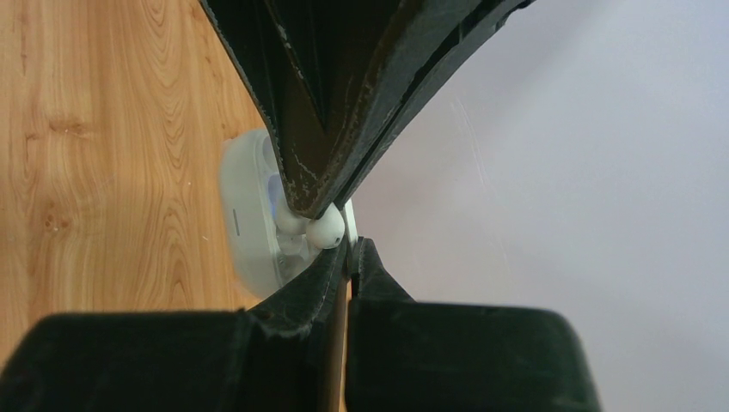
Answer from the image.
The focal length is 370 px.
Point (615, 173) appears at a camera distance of 447 mm.
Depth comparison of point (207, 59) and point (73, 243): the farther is point (207, 59).
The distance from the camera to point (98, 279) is 316 mm.
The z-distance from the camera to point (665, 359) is 404 mm.
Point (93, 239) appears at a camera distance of 321 mm.
